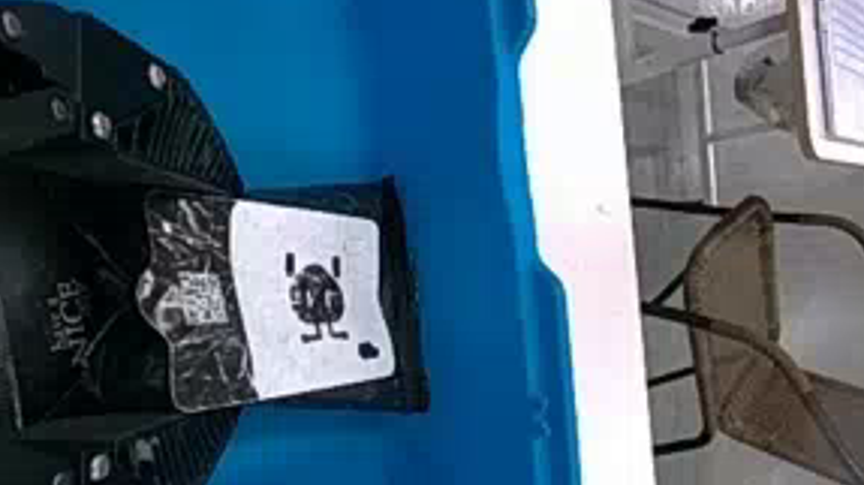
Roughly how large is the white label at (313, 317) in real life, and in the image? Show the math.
Actual size ≈ 5.7 cm
Edge pixels: (300, 210), (322, 386)
Size in pixels = √((322 − 300)² + (386 − 210)²) = 177 px
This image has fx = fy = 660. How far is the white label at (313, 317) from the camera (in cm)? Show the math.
Distance = focal length × actual size ÷ size in pixels = 660 × 5.7 ÷ 177 = 21.3 cm
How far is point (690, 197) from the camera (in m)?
2.130
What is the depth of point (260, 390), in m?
0.188
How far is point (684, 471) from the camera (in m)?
2.145
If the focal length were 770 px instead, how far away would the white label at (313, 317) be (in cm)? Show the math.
Distance = focal length × actual size ÷ size in pixels = 770 × 5.7 ÷ 177 = 24.8 cm
